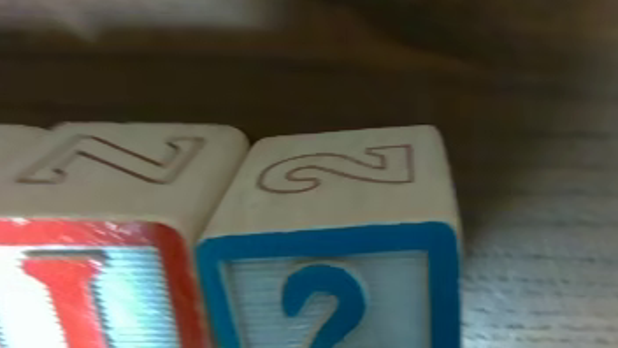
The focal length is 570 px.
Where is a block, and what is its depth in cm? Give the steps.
Location: (327, 252)
Endpoints: (204, 289), (458, 268)
Span in the image = √((458 − 204)² + (289 − 268)²) = 255 px
Physical span ≈ 2.9 cm
Depth = focal length × physical span ÷ span in the image = 570 × 2.9 ÷ 255 = 6.5 cm
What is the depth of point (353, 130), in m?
0.09
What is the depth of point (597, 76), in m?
0.08
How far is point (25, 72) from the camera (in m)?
0.08
